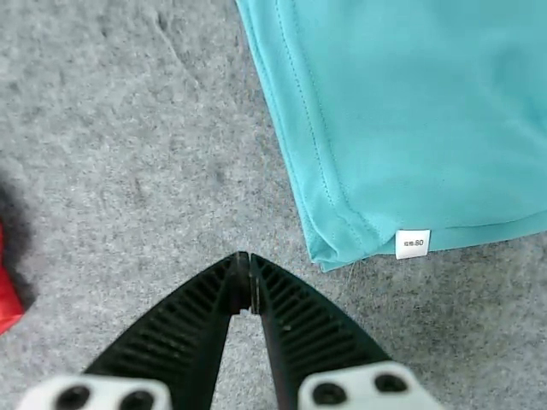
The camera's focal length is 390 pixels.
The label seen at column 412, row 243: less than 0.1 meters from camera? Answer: no
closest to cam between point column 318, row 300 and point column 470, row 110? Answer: point column 318, row 300
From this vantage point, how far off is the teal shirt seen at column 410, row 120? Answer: 0.180 meters
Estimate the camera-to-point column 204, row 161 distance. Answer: 0.187 meters
